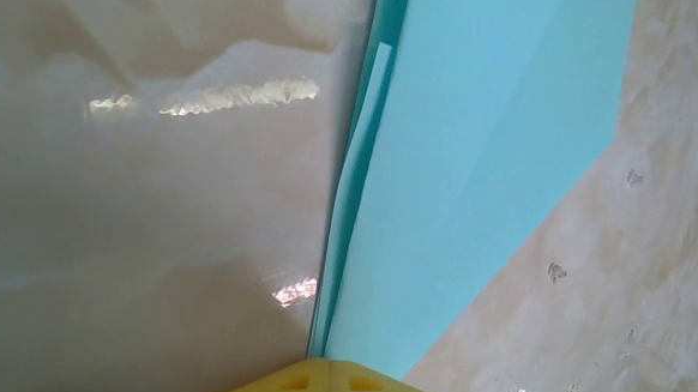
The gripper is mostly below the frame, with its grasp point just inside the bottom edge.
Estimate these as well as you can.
The gripper is lined up with the teal-blue paper seen at (505,89) once it moves 4 centimeters right and 5 centimeters up.
As far as I can tell, the teal-blue paper seen at (505,89) is 11 centimeters from the camera.
